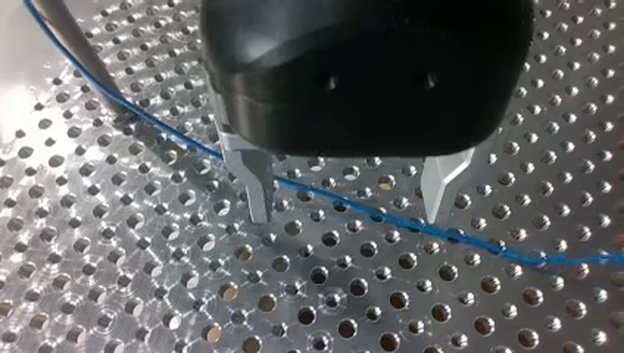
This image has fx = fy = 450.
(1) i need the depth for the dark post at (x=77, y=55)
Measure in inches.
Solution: 8.5 in
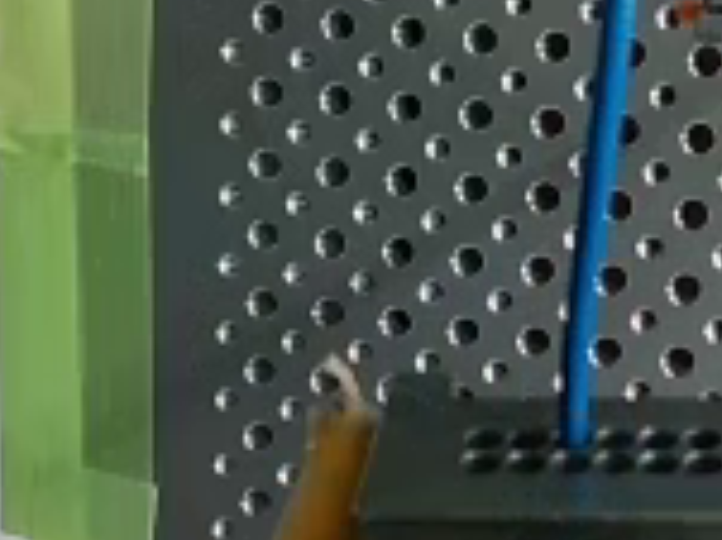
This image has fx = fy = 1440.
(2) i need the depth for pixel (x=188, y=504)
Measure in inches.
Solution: 17.3 in
